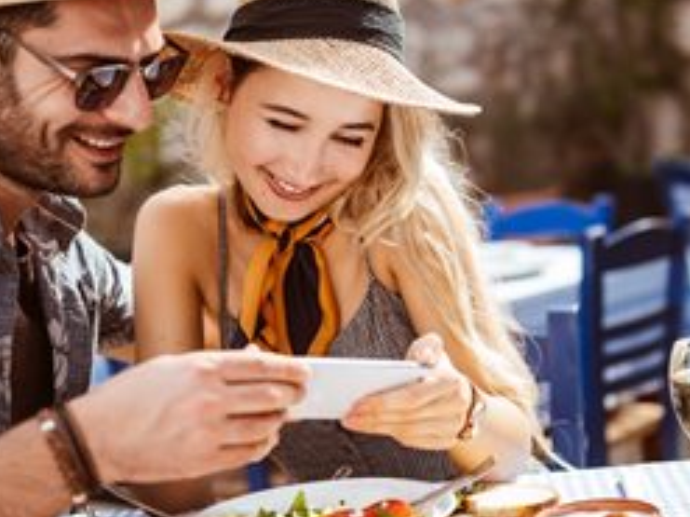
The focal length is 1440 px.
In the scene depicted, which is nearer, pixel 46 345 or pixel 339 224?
pixel 46 345

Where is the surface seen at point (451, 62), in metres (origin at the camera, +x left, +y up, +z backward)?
(-0.64, 1.17, -8.66)

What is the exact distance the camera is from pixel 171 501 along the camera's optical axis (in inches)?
91.5

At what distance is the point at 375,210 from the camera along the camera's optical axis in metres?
2.69

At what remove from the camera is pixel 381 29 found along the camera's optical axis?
8.36 ft

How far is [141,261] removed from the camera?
8.85 ft

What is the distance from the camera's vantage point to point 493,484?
201 centimetres

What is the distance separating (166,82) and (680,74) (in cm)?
722

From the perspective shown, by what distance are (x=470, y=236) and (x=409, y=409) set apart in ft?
3.07

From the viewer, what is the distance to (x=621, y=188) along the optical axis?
828 cm

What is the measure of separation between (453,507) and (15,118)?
0.84m

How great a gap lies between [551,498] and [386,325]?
0.90 meters

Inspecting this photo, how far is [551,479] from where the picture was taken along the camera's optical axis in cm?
207

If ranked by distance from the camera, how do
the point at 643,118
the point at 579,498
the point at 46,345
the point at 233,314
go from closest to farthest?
the point at 579,498 < the point at 46,345 < the point at 233,314 < the point at 643,118

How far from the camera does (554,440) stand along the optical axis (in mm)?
2869

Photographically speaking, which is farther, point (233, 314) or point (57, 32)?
point (233, 314)

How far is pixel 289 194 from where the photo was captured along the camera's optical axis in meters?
2.54

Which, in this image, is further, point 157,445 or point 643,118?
point 643,118

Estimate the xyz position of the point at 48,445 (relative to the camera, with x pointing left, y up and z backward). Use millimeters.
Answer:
(330, -208, -1593)

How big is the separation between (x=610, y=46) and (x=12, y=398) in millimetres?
7421

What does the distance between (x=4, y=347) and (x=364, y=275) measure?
87 cm

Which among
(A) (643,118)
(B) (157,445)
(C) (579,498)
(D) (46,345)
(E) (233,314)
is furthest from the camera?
(A) (643,118)

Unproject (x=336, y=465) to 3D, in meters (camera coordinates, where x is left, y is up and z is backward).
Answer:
(0.02, -0.39, -2.69)
